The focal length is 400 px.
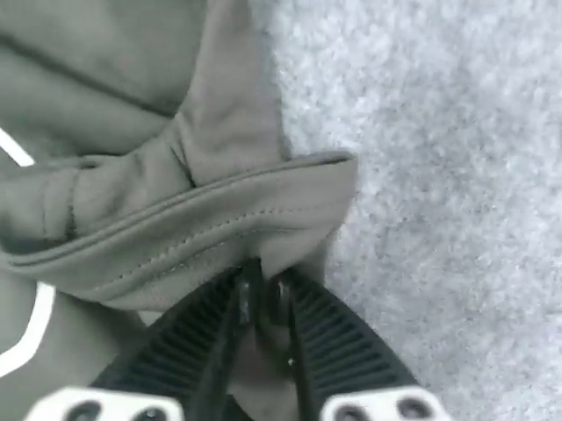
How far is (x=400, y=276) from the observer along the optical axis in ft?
0.455

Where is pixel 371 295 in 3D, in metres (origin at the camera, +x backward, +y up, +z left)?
(-0.139, -0.031, -0.033)

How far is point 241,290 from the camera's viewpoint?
0.386ft

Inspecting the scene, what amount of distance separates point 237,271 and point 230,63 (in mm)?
62

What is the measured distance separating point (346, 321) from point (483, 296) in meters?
0.076

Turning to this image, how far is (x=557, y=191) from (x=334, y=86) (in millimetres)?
91

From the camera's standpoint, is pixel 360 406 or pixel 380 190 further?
pixel 380 190

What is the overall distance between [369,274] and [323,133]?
0.051 meters

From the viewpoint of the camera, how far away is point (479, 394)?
0.527ft

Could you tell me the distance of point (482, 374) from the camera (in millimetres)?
158

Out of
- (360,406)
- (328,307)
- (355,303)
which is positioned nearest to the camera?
(360,406)

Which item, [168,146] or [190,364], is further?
[168,146]

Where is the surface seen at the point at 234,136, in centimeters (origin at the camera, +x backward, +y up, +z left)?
(-12.2, 2.1, 1.3)

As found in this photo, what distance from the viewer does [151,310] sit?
0.131 meters

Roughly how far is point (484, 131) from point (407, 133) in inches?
1.06

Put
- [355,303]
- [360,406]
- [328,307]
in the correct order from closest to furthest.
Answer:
[360,406] → [328,307] → [355,303]

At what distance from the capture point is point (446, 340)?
0.493 ft

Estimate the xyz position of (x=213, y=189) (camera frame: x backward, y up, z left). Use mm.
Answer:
(-120, 5, 19)

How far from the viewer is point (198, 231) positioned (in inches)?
4.94

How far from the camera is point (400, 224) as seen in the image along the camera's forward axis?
0.439 ft

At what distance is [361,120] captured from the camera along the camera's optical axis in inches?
4.88
